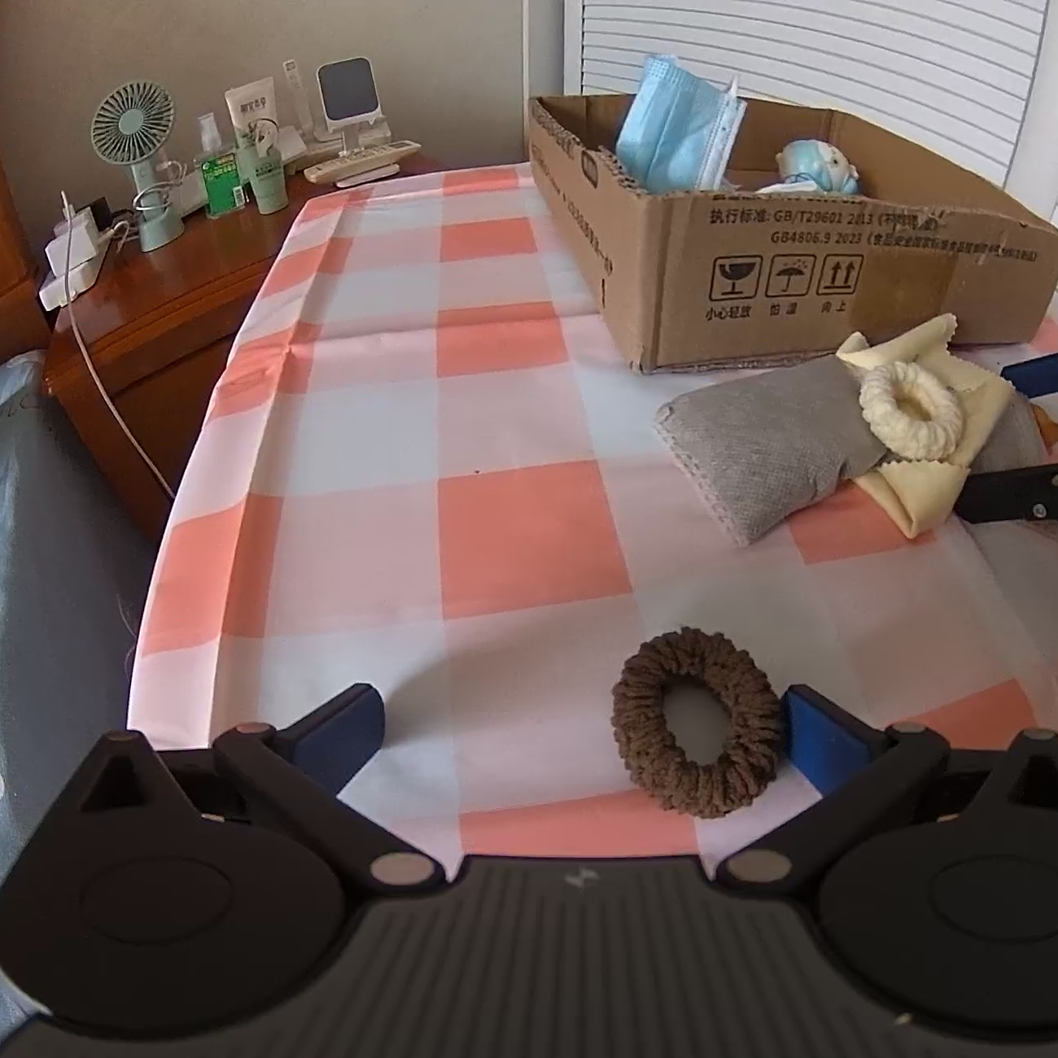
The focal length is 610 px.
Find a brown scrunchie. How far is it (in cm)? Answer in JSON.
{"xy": [707, 791], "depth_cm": 12.7}
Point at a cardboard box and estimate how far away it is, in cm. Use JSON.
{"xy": [698, 277], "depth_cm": 19.9}
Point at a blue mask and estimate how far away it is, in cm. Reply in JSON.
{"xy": [679, 126], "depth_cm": 26.3}
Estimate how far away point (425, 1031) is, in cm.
3.7
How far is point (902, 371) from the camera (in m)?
0.195
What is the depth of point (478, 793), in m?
0.139
